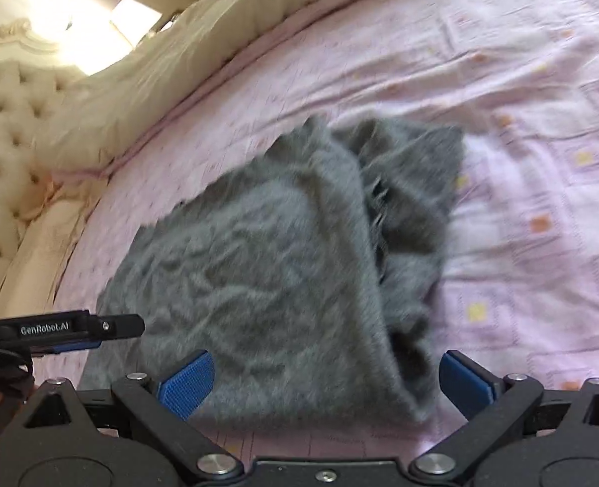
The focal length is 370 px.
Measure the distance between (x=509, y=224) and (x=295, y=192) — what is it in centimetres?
16.9

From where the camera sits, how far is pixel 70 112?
93.5 cm

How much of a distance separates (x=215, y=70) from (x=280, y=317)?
59.9 cm

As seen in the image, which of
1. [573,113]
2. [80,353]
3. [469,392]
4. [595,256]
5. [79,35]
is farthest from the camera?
[79,35]

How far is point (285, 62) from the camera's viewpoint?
510 mm

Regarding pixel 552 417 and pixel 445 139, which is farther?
pixel 445 139

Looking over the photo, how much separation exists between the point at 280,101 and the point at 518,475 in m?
0.443

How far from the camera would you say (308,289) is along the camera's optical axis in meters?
0.230

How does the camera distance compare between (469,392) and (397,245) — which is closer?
(469,392)

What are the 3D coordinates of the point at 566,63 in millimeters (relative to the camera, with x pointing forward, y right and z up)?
(190, 185, 133)

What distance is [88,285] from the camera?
0.584 metres

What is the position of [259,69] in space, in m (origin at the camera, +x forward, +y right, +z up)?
(0.569, -0.071, 0.290)

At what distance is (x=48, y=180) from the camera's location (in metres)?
1.117

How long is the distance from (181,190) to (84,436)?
0.462 meters

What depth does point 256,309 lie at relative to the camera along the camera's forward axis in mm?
251

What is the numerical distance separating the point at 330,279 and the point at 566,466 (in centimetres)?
17.9

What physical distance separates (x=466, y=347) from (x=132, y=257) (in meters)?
0.417

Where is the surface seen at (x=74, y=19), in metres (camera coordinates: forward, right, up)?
(1.334, -1.133, 1.123)

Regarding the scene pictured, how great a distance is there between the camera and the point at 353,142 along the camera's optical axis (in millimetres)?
286

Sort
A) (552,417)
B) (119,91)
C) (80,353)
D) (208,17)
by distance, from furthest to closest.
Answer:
(119,91) → (208,17) → (80,353) → (552,417)

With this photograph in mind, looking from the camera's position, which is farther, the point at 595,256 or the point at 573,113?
the point at 573,113

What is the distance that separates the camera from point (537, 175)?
17.6 centimetres

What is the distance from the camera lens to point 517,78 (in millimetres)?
212
